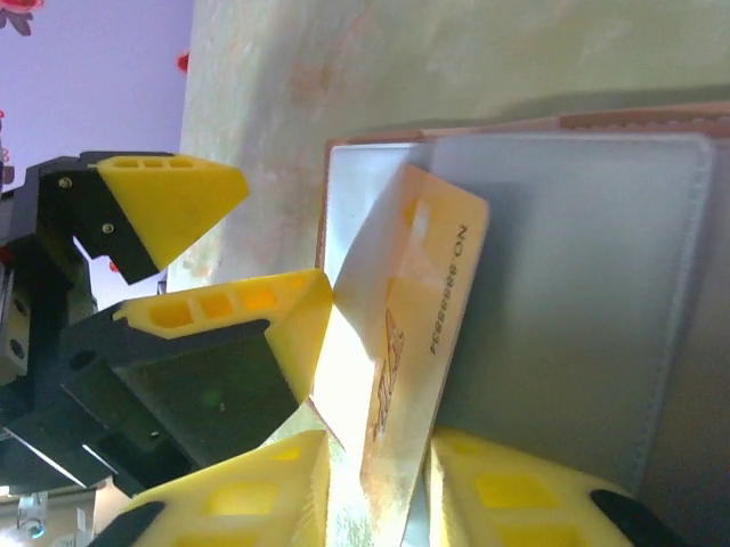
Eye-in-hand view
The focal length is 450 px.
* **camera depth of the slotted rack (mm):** no slotted rack visible
* **golden credit card position in the image:** (422, 342)
* **sensor-to-pixel (436, 29) distance (mm):** 127
* **which nearer pixel (572, 194) vs pixel (290, 280):** pixel (572, 194)
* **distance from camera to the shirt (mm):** no shirt in this image
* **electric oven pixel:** not found
